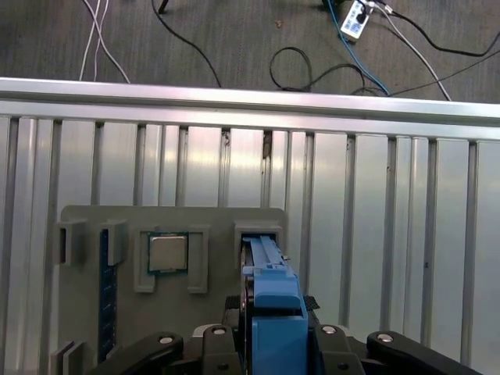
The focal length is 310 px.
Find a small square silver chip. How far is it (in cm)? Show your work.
Location: (168, 252)
Opposite edges: (149, 253), (187, 253)
Apparent span = 187 - 149 = 38 px
Physical span ≈ 3.2 cm
Depth = focal length * physical span / apparent span = 310 * 3.2 / 38 = 26.1 cm
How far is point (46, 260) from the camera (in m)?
0.288
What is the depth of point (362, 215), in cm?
29.5
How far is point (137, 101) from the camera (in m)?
0.297
